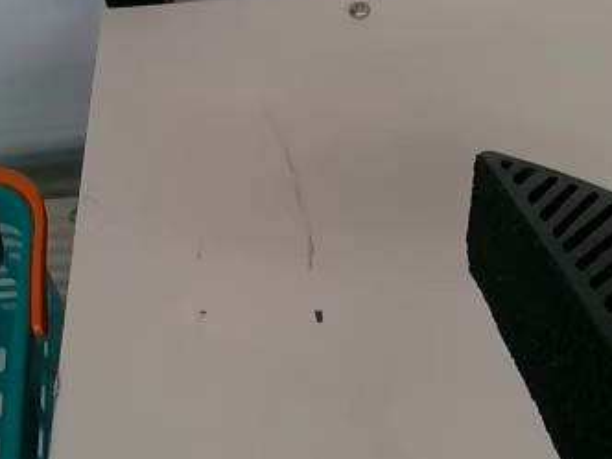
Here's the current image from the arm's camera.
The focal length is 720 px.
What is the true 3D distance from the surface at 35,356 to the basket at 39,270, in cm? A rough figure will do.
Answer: ~5 centimetres
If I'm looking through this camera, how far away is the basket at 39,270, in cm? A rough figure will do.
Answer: ~41 centimetres
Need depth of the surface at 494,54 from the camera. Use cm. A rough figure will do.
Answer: ~44 centimetres
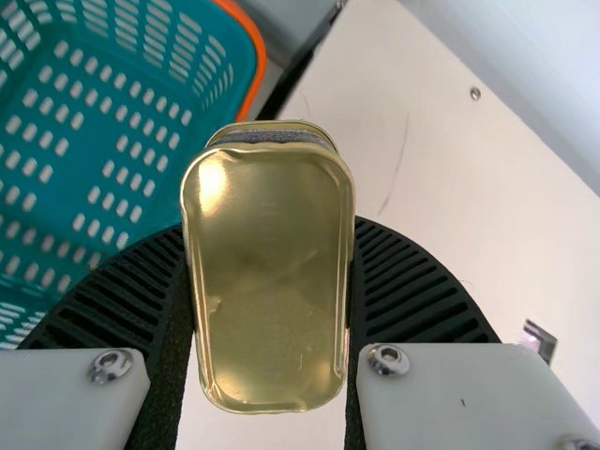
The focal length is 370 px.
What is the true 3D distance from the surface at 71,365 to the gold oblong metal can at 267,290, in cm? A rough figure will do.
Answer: ~5 centimetres
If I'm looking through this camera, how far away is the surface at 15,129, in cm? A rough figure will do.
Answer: ~42 centimetres
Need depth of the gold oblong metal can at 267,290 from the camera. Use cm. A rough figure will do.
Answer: ~11 centimetres
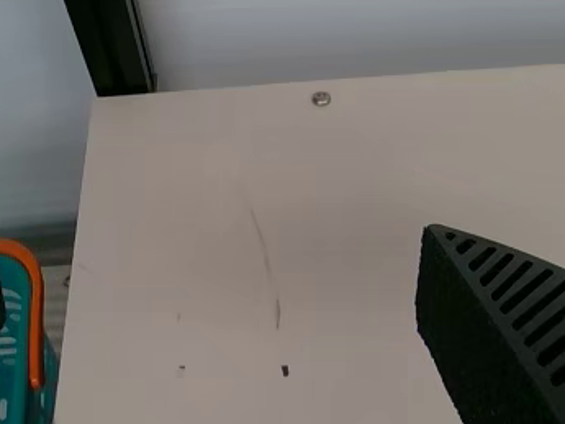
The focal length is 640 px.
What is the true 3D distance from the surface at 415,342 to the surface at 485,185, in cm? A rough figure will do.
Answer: ~12 centimetres
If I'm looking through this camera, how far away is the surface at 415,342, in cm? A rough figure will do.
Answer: ~36 centimetres
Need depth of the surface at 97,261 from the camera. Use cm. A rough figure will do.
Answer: ~40 centimetres
